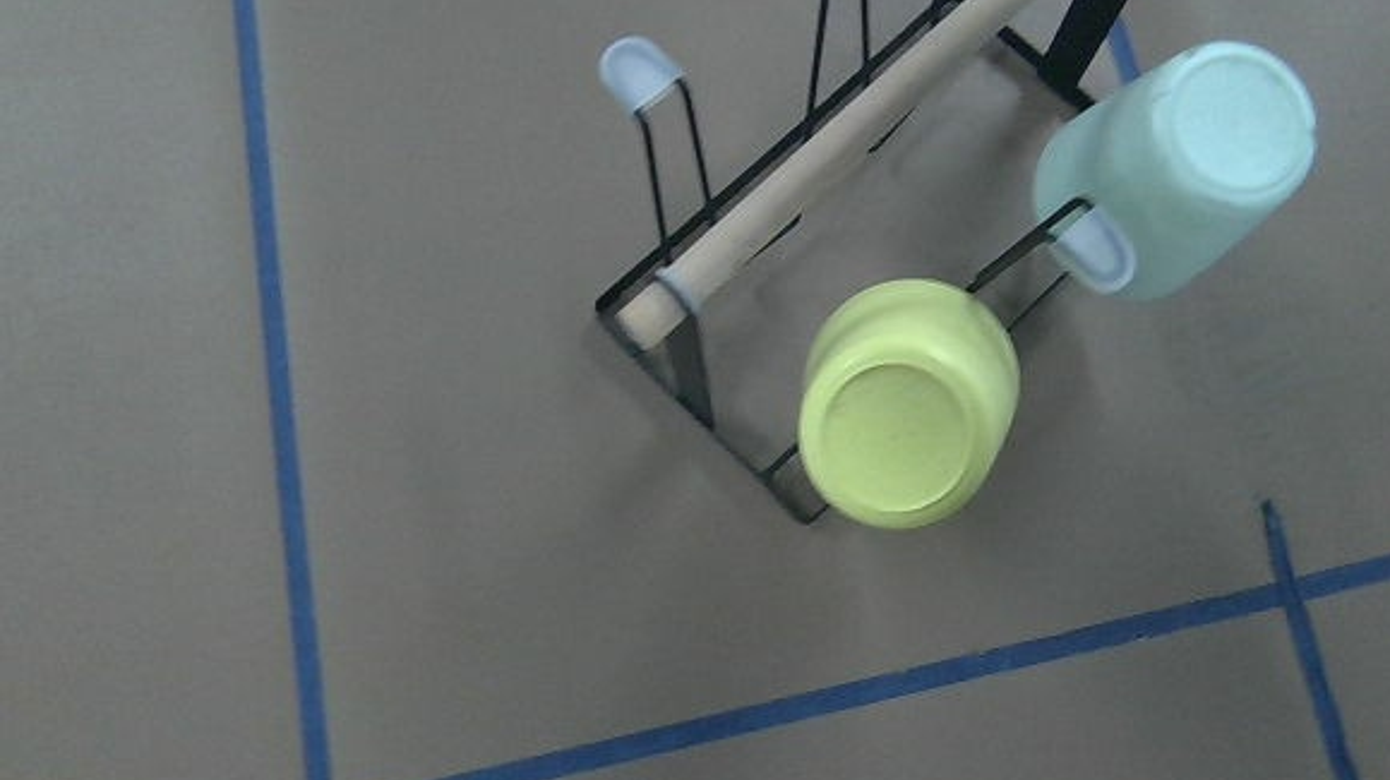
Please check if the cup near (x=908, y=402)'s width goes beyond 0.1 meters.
no
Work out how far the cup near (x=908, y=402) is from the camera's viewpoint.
0.327 meters
